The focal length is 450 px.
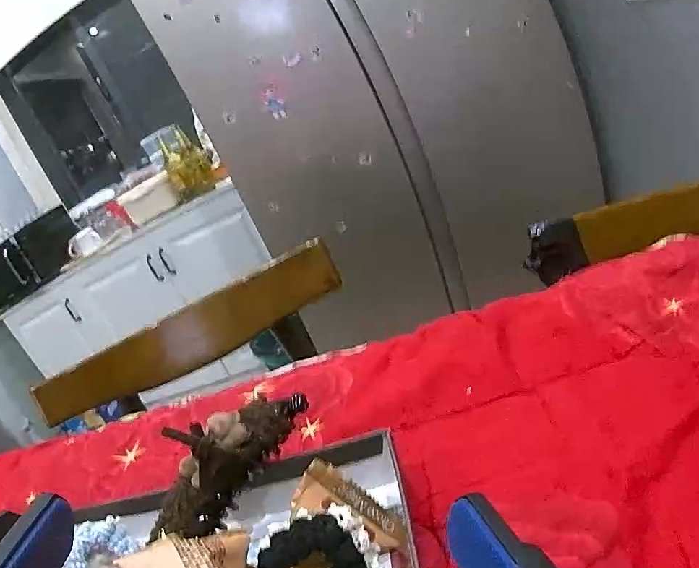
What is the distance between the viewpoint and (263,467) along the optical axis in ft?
0.687

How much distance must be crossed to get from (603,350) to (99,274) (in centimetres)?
166.6

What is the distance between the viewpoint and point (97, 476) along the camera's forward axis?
0.308m

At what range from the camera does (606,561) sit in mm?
137

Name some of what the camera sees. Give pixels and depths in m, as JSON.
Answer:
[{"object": "black scrunchie", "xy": [305, 564], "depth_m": 0.151}]

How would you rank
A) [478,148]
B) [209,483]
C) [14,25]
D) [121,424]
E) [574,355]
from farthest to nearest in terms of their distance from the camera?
[14,25] > [478,148] > [121,424] > [574,355] > [209,483]

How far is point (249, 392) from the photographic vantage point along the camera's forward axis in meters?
0.337

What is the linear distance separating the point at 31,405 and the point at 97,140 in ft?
4.311

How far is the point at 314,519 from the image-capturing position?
0.508 ft

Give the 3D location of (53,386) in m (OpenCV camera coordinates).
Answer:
(-0.423, 0.136, 0.524)

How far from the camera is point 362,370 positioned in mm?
315

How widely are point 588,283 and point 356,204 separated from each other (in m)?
0.770

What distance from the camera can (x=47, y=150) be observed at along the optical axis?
5.581 feet

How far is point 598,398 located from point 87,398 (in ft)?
2.073

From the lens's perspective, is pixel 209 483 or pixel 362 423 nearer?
pixel 209 483

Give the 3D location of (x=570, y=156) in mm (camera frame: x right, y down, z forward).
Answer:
(556, -333, 982)

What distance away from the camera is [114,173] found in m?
1.771
